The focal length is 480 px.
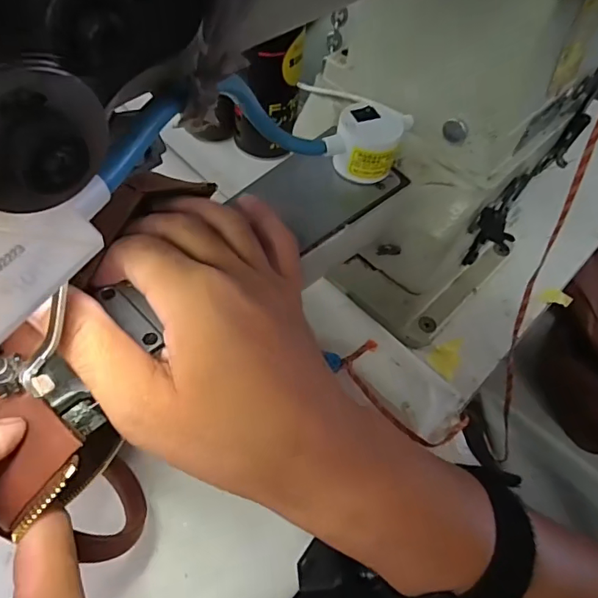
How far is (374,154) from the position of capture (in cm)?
26.8

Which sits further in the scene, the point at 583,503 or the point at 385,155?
the point at 583,503

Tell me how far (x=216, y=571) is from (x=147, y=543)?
0.150ft

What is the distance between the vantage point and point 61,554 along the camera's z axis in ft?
0.610

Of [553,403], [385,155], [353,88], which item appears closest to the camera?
[385,155]

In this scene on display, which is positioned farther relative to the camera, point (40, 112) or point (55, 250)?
point (55, 250)

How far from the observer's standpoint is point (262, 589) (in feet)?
0.943

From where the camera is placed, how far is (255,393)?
0.567 ft

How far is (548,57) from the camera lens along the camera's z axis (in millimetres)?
254

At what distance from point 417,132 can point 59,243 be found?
0.250 meters

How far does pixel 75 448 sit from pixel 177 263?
0.269 feet

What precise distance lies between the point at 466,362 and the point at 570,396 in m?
0.264

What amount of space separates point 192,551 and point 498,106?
1.028ft

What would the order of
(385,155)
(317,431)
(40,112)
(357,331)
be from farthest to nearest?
(357,331), (385,155), (317,431), (40,112)

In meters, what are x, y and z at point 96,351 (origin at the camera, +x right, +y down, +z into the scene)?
(-0.072, 0.019, 0.172)

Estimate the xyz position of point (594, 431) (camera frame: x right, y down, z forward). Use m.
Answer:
(0.346, 0.156, 0.566)

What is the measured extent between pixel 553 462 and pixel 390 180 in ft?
1.643

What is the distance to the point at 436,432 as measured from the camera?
14.59 inches

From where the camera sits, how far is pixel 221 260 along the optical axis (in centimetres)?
20.6

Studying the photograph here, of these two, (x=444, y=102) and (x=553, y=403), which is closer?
(x=444, y=102)

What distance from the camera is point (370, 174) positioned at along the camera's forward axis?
0.279 meters

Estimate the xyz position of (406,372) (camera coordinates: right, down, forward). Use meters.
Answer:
(0.081, 0.056, 0.366)

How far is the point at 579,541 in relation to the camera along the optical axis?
240 millimetres
